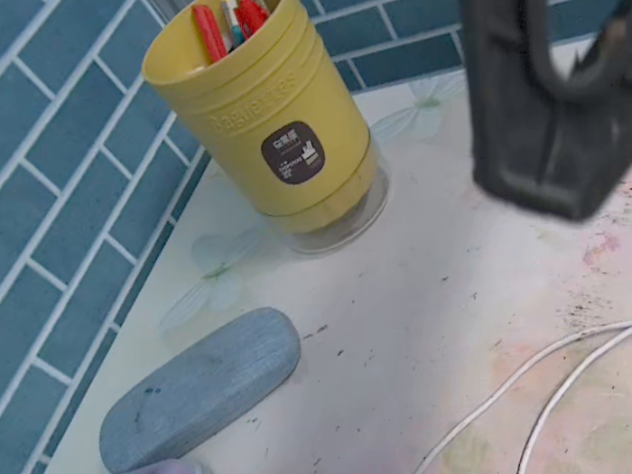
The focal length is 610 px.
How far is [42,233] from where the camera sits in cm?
58.7

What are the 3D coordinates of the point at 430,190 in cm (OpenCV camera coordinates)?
(9.2, -3.4, 50.0)

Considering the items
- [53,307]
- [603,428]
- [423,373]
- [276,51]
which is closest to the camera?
[603,428]

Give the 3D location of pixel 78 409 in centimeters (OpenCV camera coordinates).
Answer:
(-18.5, 13.8, 56.4)

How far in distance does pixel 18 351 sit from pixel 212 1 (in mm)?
288

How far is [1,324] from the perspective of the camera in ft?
1.800

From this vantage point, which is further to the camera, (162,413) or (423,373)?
(162,413)

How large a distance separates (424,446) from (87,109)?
0.434 meters

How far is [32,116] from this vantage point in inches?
23.82

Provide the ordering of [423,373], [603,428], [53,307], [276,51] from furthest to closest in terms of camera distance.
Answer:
[53,307]
[276,51]
[423,373]
[603,428]

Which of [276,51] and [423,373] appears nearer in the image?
[423,373]

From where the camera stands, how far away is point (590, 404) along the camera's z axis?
30.4 cm

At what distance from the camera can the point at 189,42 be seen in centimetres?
51.7

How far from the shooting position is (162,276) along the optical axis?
0.624 metres

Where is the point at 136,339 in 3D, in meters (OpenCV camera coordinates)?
(-0.143, 0.087, 0.581)

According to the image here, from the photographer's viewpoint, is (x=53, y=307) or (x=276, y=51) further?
(x=53, y=307)

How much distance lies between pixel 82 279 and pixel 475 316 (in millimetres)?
359

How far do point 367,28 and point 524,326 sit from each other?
39.2 cm

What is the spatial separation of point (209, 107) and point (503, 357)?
0.792ft

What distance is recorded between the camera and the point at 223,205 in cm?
65.0

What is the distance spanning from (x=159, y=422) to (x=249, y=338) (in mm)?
78

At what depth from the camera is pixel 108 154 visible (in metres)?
0.647

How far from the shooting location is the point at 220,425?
449 mm
